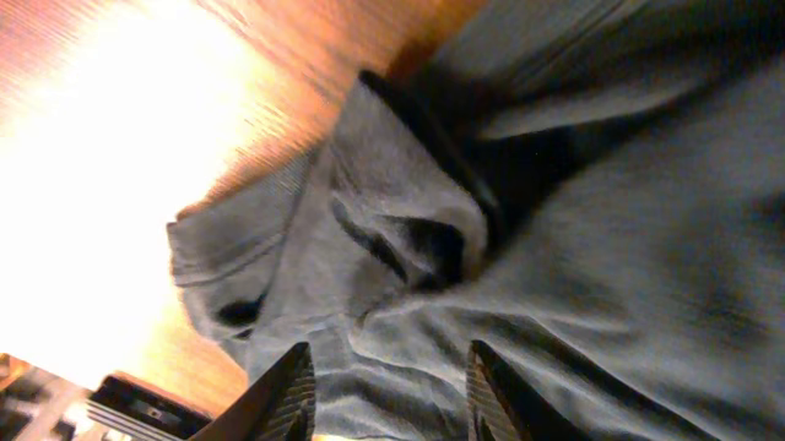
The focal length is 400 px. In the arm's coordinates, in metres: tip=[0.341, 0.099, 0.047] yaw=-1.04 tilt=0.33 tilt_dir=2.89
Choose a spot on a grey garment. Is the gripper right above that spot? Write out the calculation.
Grey garment: at (532, 212)
Where the gripper would land: (418, 261)
Gap right in the picture ≈ 0.029 m
Gap up in the picture ≈ 0.021 m
Picture right, in the arm's axes = (cos(yaw), sin(yaw)) = (cos(-1.04), sin(-1.04)) = (0.506, -0.862)
Picture up, in the arm's axes = (-sin(yaw), cos(yaw)) = (0.862, 0.506)
Move = gap right × picture right + gap up × picture up = 0.029 × (0.506, -0.862) + 0.021 × (0.862, 0.506) = (0.033, -0.014) m
New position = tip + move = (0.341, 0.099) + (0.033, -0.014) = (0.374, 0.085) m
Distance to move = √(0.033² + (-0.014)²) = 0.036 m
Lined up (within 0.02 m)? 0.036 ≥ 0.02, so no
